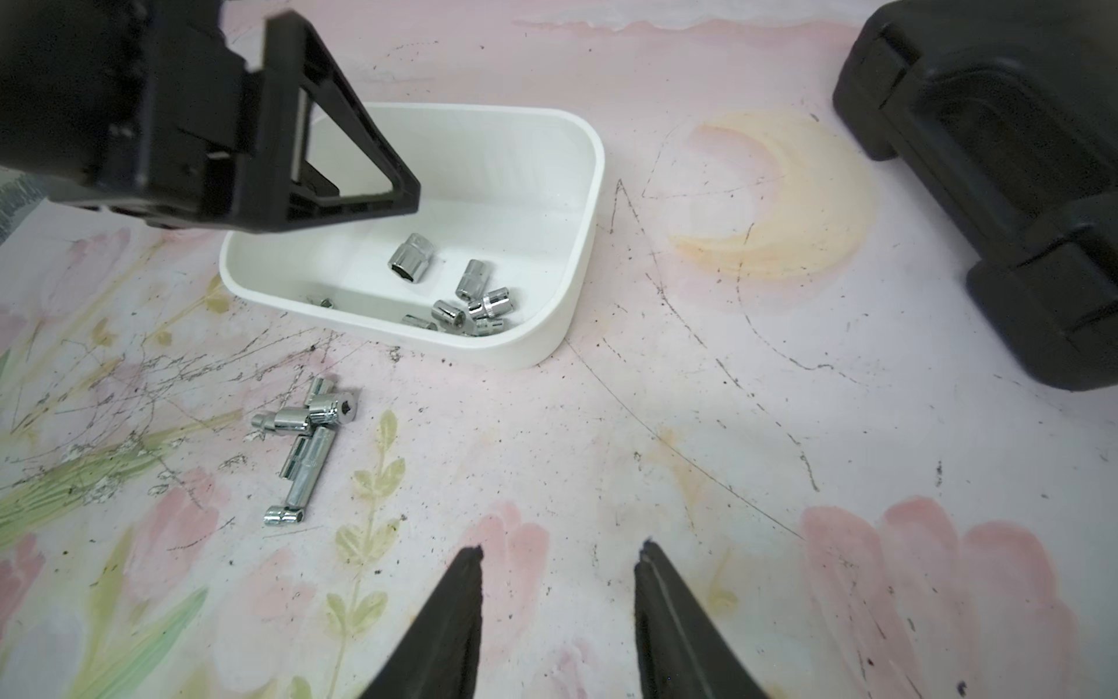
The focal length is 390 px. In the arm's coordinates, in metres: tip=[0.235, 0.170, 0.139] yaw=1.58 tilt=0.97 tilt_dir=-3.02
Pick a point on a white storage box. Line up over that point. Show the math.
White storage box: at (506, 166)
Going straight down, the gripper lands at: (594, 568)
Gap right in the picture ≈ -0.054 m
Gap up in the picture ≈ 0.256 m
Picture right, in the arm's axes = (cos(yaw), sin(yaw)) = (cos(1.58), sin(1.58)) = (-0.009, 1.000)
Picture up, in the arm's axes = (-sin(yaw), cos(yaw)) = (-1.000, -0.009)
Move = gap right × picture right + gap up × picture up = -0.054 × (-0.009, 1.000) + 0.256 × (-1.000, -0.009) = (-0.256, -0.056) m
New position = tip + move = (0.235, 0.170) + (-0.256, -0.056) = (-0.021, 0.114) m
Distance to move = √((-0.256)² + (-0.056)²) = 0.262 m
Lined up to begin with (within 0.02 m)? 0.262 ≥ 0.02, so no
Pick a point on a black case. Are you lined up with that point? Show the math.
Black case: at (976, 88)
Going straight down, the gripper lands at: (594, 568)
Gap right in the picture ≈ 0.235 m
Gap up in the picture ≈ 0.229 m
Picture right, in the arm's axes = (cos(yaw), sin(yaw)) = (cos(1.58), sin(1.58)) = (-0.009, 1.000)
Picture up, in the arm's axes = (-sin(yaw), cos(yaw)) = (-1.000, -0.009)
Move = gap right × picture right + gap up × picture up = 0.235 × (-0.009, 1.000) + 0.229 × (-1.000, -0.009) = (-0.231, 0.233) m
New position = tip + move = (0.235, 0.170) + (-0.231, 0.233) = (0.004, 0.403) m
Distance to move = √((-0.231)² + 0.233²) = 0.328 m
Lined up (within 0.02 m)? 0.328 ≥ 0.02, so no
